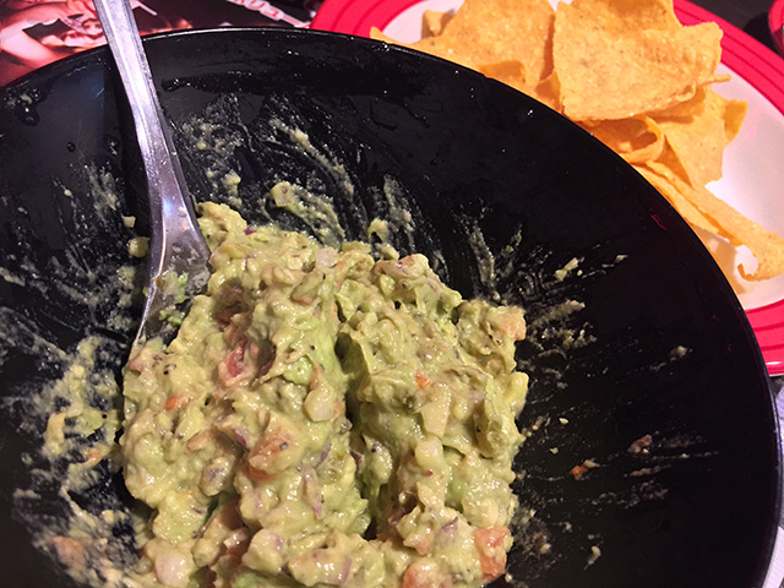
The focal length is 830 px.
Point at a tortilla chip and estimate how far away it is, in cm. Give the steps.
Pixel: (630, 137)
Opposite edges: (581, 125), (663, 146)
Size in the image = sqrt((663 - 581)^2 + (146 - 125)^2) = 85 px
Real size: about 3.6 cm
Distance = focal length * real size / size in the image = 830 * 3.6 / 85 = 35.2 cm
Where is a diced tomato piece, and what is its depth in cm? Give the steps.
Pixel: (491, 550)
Opposite edges: (490, 527), (491, 580)
Size in the image = sqrt((491 - 490)^2 + (580 - 527)^2) = 53 px
Real size: about 1.4 cm
Distance = focal length * real size / size in the image = 830 * 1.4 / 53 = 21.9 cm
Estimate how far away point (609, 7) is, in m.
0.356
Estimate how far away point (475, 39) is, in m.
0.357
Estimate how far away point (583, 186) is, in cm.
25.9
